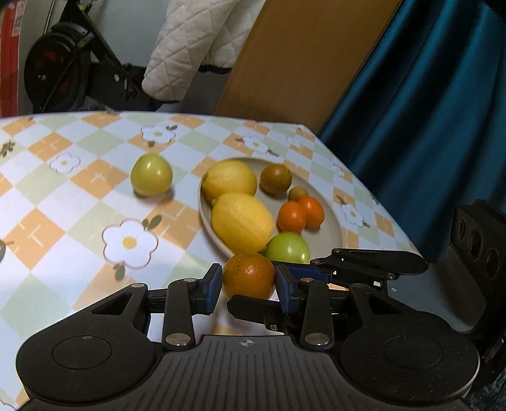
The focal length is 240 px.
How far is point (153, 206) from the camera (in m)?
0.24
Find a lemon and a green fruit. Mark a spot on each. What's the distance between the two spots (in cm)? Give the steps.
Lemon: at (241, 221), depth ≈ 20.9 cm
Green fruit: at (288, 247), depth ≈ 22.2 cm
Difference across the image ≈ 5.1 cm
Depth difference = 22.2 - 20.9 = 1.3 cm
Total distance = sqrt(difference across the image^2 + depth difference^2) = sqrt(5.1^2 + 1.3^2) = 5.3 cm
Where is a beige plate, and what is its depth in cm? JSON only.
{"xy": [327, 237], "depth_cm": 30.1}
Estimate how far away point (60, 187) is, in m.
0.20
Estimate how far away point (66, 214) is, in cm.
18.8
